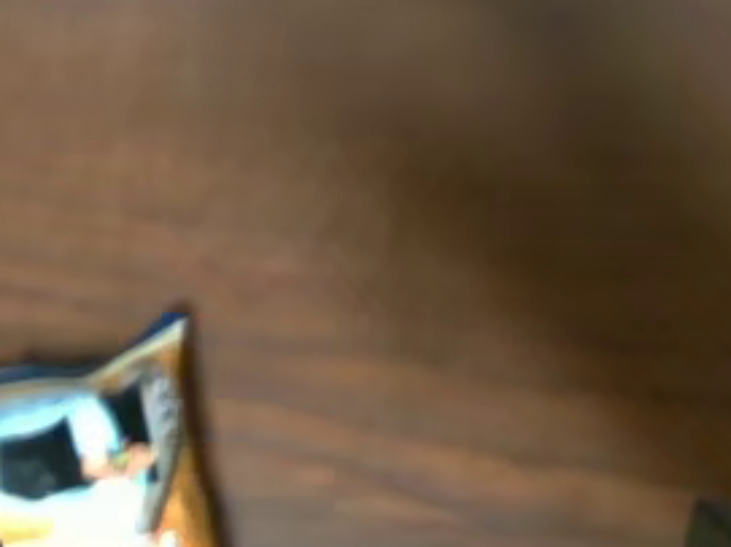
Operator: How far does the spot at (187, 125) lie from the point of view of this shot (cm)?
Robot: Approx. 31.3 cm
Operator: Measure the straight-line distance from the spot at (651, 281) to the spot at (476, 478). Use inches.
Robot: Approx. 3.7 in
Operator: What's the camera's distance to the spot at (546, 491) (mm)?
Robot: Approx. 293 mm
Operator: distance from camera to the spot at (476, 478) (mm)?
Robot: Approx. 292 mm
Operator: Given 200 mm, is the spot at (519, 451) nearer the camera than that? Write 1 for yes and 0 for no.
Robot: 0
